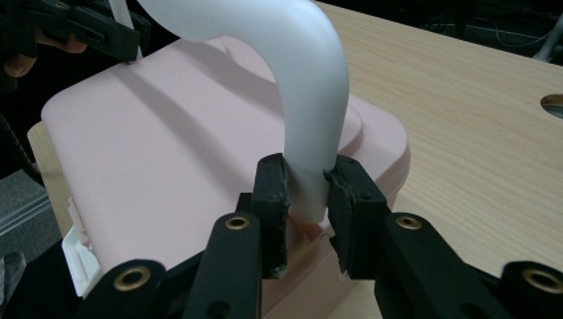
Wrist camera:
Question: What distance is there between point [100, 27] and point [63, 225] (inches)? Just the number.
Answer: 9.4

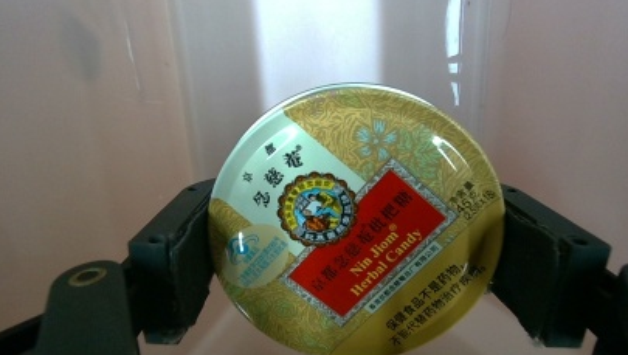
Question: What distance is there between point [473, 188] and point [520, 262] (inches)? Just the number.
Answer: 0.7

